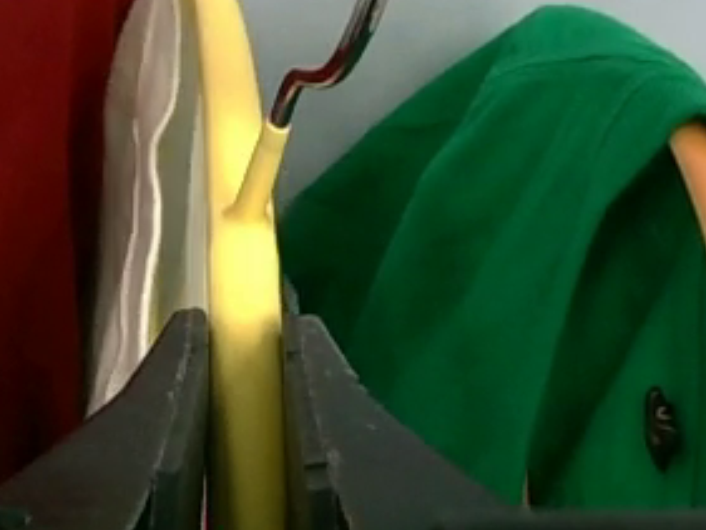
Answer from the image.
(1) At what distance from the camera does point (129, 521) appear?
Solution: Roughly 7.2 cm
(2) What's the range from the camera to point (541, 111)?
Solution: Roughly 28.8 cm
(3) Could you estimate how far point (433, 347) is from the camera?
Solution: Roughly 34.0 cm
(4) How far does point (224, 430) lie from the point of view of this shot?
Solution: Roughly 12.4 cm
